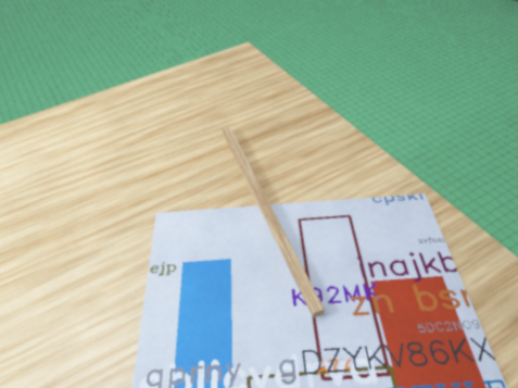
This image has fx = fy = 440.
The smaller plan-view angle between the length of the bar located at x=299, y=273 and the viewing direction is 17 degrees.
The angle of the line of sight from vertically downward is 44 degrees.
